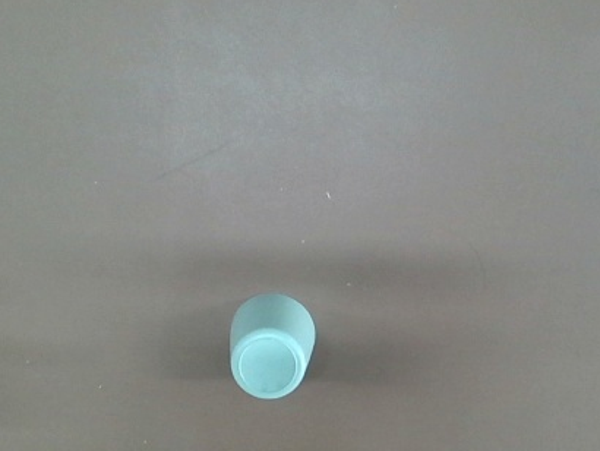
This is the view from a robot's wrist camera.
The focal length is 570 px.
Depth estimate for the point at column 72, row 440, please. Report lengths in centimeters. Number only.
51.3
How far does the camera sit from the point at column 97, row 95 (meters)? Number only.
0.482
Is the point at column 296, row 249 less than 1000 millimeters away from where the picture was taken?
Yes
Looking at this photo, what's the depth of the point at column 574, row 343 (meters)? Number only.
0.506
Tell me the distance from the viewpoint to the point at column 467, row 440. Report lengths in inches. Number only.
20.3
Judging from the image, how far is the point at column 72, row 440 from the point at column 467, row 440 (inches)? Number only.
14.6
